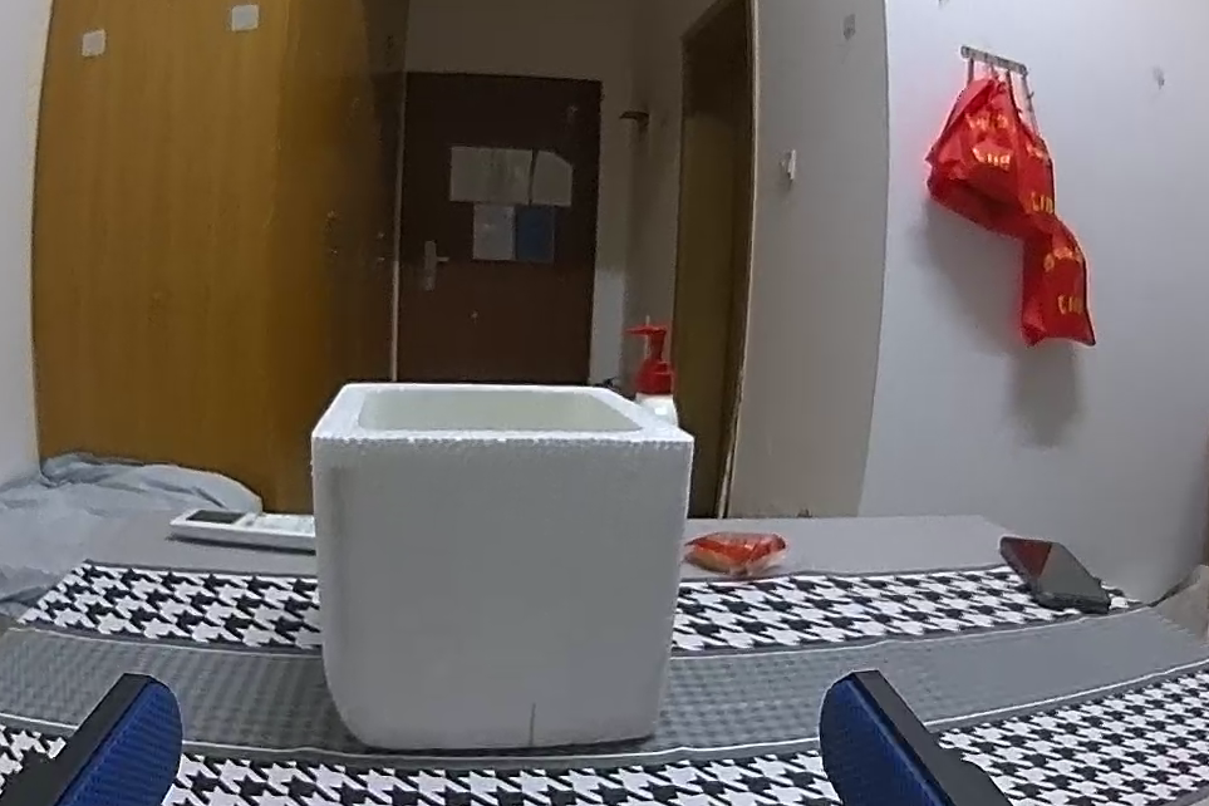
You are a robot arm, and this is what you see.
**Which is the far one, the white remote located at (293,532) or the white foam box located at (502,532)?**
The more distant is the white remote.

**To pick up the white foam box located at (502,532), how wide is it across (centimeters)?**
17 centimeters or so.

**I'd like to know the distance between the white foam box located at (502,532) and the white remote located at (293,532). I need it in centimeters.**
Roughly 35 centimeters.

